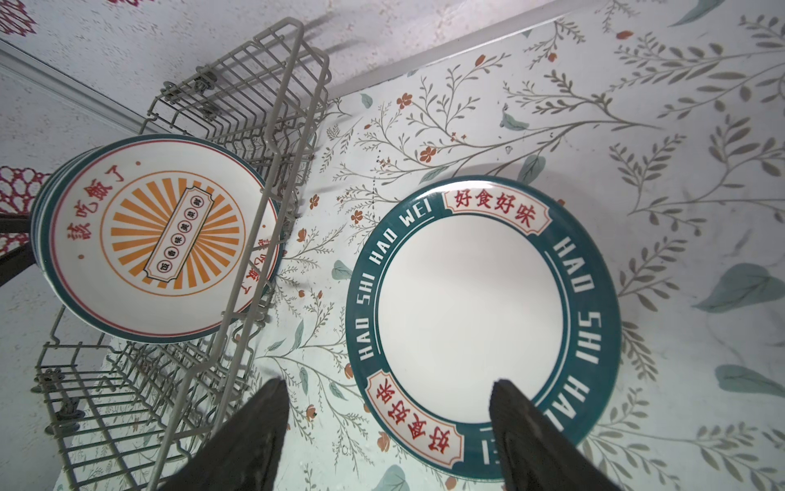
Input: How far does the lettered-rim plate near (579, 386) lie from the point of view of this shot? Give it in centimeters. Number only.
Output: 14.3
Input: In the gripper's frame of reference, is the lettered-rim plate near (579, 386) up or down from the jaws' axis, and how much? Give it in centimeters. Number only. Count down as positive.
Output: 4.1
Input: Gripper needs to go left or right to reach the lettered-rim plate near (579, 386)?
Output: right
